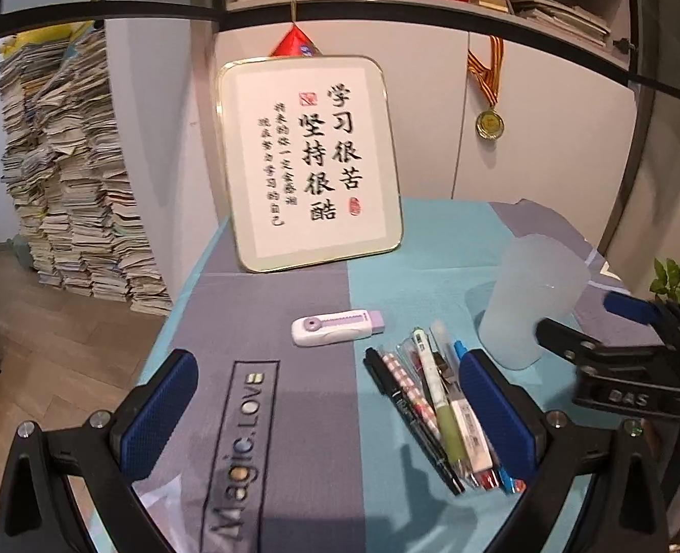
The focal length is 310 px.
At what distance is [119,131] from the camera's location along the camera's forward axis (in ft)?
1.709

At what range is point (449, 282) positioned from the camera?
12.73 inches

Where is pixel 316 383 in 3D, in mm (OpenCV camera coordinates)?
(-17, 82, 231)

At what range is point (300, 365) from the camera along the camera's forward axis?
244mm

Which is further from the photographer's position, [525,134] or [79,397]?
[79,397]

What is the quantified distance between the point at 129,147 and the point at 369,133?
1.872ft

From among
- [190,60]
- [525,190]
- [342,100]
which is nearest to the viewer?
[342,100]

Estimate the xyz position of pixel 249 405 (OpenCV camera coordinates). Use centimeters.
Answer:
(-6.7, 9.6, 21.1)

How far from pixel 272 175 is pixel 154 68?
1.464ft

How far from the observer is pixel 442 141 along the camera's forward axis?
58.9 centimetres

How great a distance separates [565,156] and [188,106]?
85.2 centimetres

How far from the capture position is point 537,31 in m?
0.414

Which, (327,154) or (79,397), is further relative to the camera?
(79,397)

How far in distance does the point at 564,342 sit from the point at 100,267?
4.133ft

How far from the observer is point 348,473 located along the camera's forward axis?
6.85 inches

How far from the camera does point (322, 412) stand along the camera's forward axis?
0.211 m

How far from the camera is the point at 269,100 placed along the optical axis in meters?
0.290
